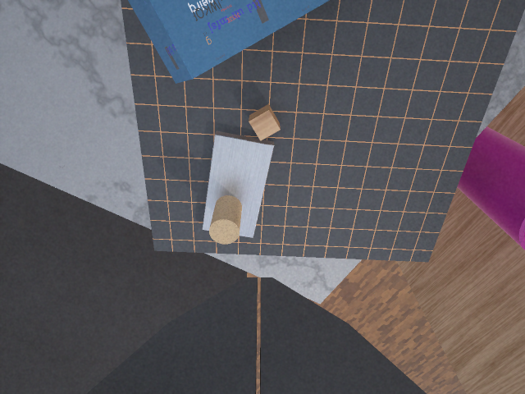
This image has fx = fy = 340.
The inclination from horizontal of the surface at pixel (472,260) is 90°.
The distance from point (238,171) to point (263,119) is 0.06 m.
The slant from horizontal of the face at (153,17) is 56°.
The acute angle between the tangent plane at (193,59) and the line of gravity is 57°.
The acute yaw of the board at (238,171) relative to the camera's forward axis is 11°.
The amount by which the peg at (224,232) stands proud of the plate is 0.04 m.
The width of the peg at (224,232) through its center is 0.03 m.
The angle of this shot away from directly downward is 29°.
